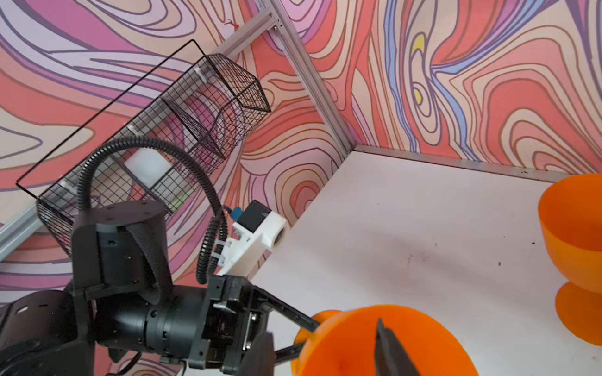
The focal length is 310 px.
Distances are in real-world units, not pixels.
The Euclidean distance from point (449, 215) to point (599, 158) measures nine inches.
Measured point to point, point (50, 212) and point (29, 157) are three inches apart.
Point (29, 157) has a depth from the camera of twenty inches.
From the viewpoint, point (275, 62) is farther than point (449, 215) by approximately seven inches.
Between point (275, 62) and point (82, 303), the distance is twenty-three inches.
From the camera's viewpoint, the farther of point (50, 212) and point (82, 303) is point (50, 212).
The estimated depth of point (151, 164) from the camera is nineteen inches.
